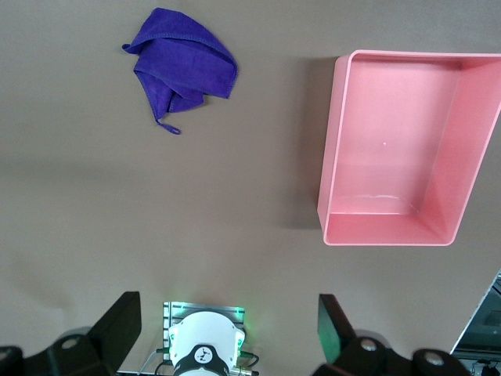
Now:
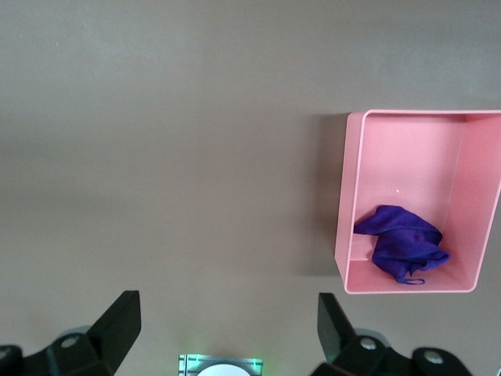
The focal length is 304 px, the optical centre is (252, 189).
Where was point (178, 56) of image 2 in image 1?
out of view
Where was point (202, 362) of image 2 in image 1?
[186, 309]
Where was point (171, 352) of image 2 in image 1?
[155, 299]
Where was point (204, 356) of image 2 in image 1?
[188, 304]
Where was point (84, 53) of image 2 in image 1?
out of view
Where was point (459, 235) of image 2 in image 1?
[443, 190]
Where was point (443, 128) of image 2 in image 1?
[436, 76]
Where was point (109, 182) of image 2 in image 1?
[83, 130]
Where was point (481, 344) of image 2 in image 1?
[454, 294]
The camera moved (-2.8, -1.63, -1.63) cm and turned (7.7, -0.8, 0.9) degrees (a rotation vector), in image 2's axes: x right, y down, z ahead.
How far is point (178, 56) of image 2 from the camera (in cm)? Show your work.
Same point in image 1: out of view, so can't triangulate
Depth ≈ 51.2 cm
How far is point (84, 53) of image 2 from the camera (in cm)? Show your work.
Same point in image 1: out of view, so can't triangulate
Depth ≈ 50.8 cm
